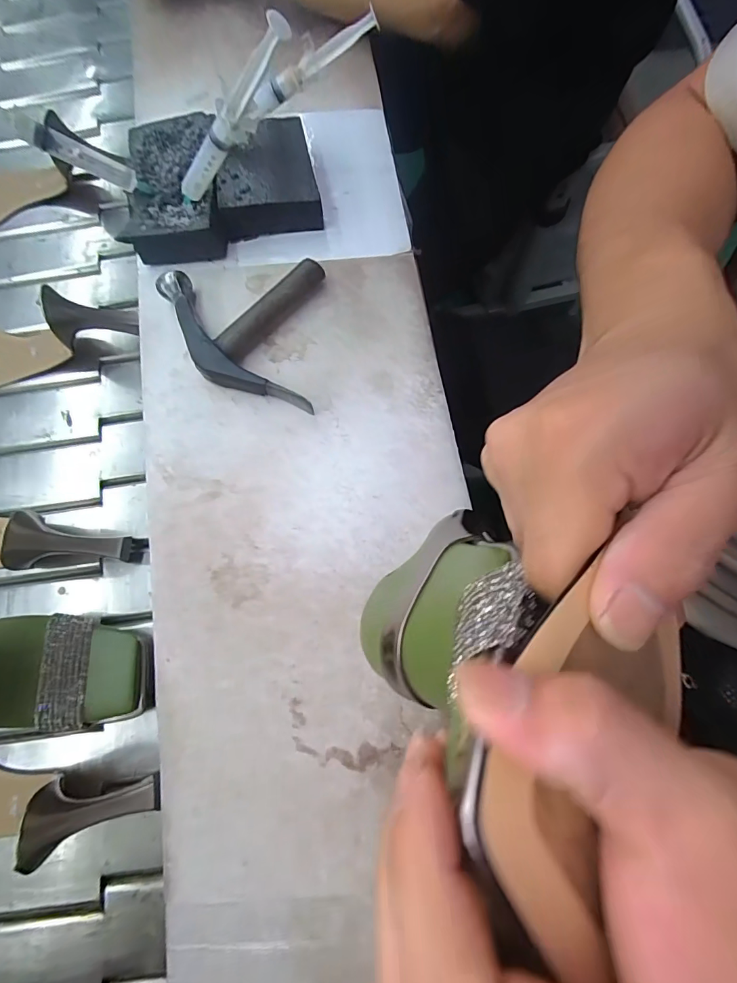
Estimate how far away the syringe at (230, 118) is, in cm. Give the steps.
Endpoints: (281, 15), (187, 203)
Real size ≈ 15.2 cm
Size in pixels = √((281 − 187)² + (203 − 15)²) = 210 px
Focal length ≈ 440 px
Distance from the camera = focal length × real size ÷ size in pixels = 440 × 15.2 ÷ 210 = 31.8 cm
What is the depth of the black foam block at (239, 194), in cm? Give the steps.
Endpoints: (103, 216), (323, 216)
Real size ≈ 19.9 cm
Size in pixels = 323 − 103 = 220 px
Distance from the camera = focal length × real size ÷ size in pixels = 440 × 19.9 ÷ 220 = 39.8 cm
